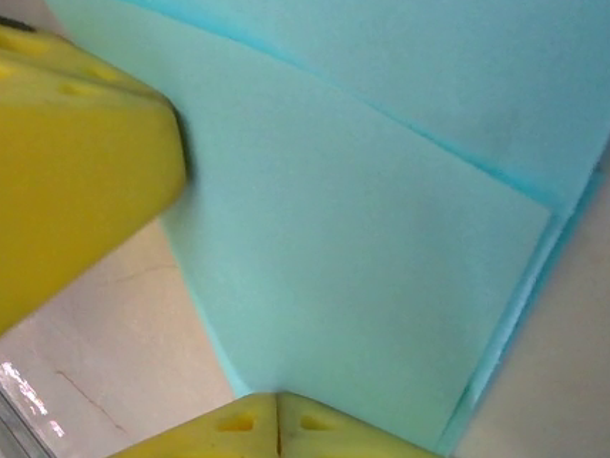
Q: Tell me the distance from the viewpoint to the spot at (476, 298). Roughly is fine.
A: 6 centimetres.
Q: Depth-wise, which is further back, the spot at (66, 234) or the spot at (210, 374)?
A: The spot at (210, 374).
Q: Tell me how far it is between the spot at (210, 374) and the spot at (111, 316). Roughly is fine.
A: 4 centimetres.
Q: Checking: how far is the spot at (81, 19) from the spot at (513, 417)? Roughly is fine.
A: 9 centimetres.
